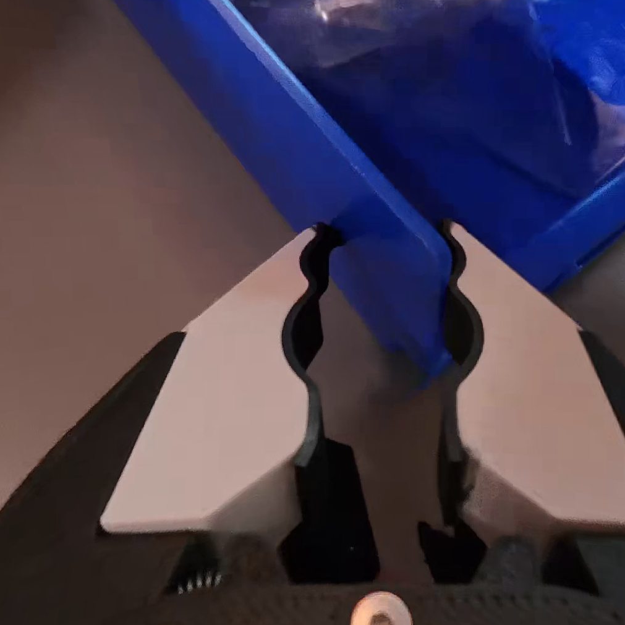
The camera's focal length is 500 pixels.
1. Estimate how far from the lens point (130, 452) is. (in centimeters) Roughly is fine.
8 centimeters.
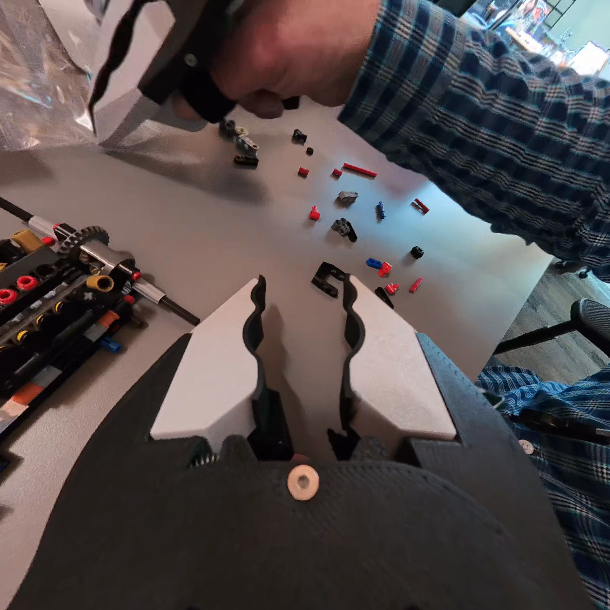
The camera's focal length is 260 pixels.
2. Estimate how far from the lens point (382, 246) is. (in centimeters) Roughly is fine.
27 centimeters.
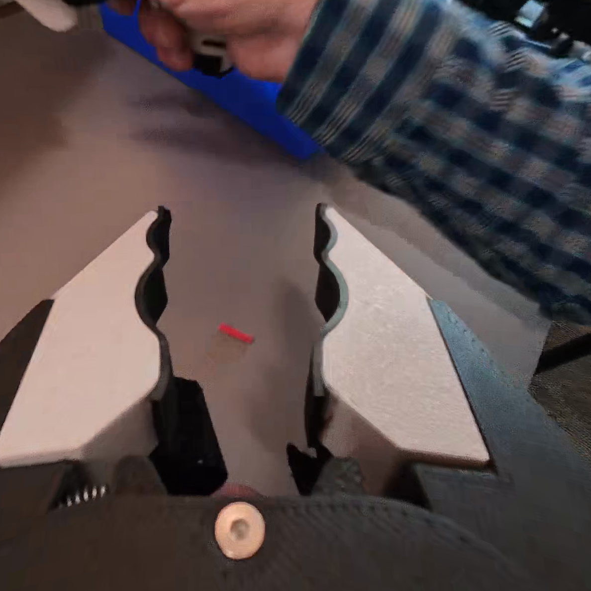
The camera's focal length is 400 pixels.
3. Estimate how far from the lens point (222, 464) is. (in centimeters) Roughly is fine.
22 centimeters.
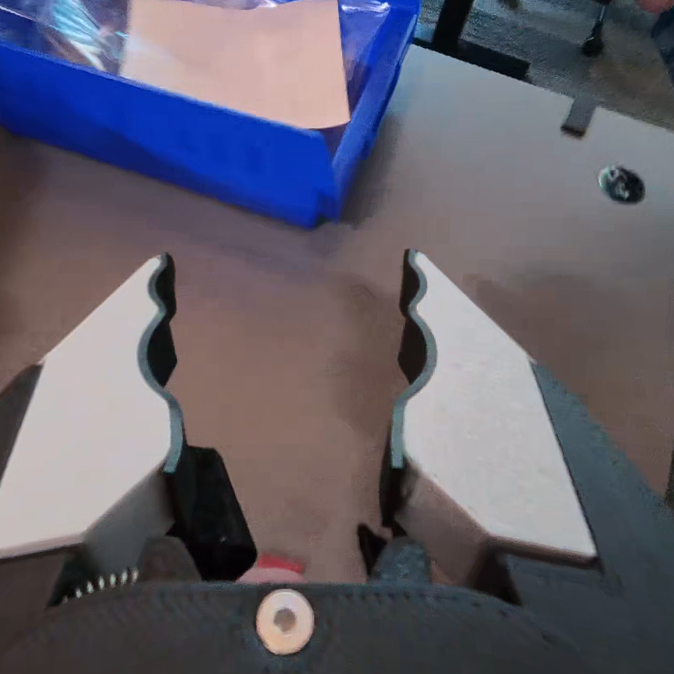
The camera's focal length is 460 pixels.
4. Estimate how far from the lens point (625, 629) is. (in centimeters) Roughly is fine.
6 centimeters.
